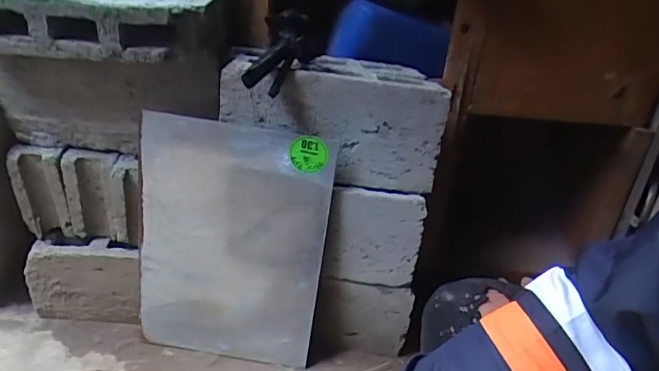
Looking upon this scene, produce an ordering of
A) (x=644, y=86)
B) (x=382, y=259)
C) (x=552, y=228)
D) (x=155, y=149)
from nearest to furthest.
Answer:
(x=155, y=149)
(x=382, y=259)
(x=644, y=86)
(x=552, y=228)

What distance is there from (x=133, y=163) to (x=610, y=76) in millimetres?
1038

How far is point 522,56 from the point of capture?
1.084 m

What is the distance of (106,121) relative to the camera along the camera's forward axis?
2.910 ft

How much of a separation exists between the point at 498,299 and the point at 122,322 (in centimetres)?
90.3

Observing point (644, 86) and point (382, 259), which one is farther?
point (644, 86)

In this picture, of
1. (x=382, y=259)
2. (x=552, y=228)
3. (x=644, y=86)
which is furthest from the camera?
(x=552, y=228)

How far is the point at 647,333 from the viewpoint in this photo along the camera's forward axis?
0.281m

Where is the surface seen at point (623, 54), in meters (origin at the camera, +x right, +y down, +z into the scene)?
(0.650, -0.289, 1.056)

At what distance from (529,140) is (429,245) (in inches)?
15.77

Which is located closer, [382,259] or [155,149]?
[155,149]

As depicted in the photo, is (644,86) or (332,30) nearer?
(332,30)

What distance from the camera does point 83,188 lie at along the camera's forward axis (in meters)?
0.935

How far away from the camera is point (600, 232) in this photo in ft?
3.953

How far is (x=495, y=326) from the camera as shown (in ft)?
1.092

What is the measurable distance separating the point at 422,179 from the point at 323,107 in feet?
0.754

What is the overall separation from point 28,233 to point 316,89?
2.228ft

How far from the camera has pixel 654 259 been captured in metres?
0.276

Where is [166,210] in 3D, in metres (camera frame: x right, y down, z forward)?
(-0.314, 0.049, 0.923)

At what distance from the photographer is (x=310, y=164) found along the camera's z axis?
0.859 meters

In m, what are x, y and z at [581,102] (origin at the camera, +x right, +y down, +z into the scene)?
(0.584, -0.193, 1.105)

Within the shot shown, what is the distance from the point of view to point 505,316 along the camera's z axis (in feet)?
1.103

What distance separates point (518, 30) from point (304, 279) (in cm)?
72.1
